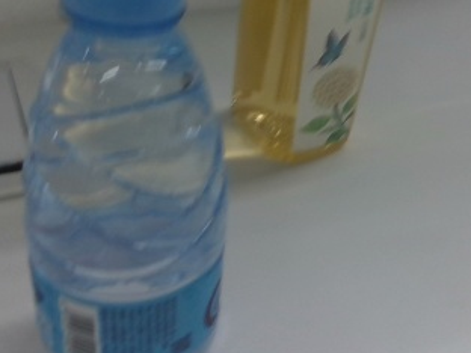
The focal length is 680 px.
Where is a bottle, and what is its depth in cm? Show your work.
Position in the image: (160, 296)
Edge pixels: (24, 165), (222, 165)
Span in the image = 222 - 24 = 198 px
True span ≈ 6.3 cm
Distance from the camera = focal length · true span / span in the image = 680 · 6.3 / 198 = 21.6 cm
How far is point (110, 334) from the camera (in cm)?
22.0
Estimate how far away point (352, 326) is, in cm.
28.5
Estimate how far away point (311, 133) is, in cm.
36.4
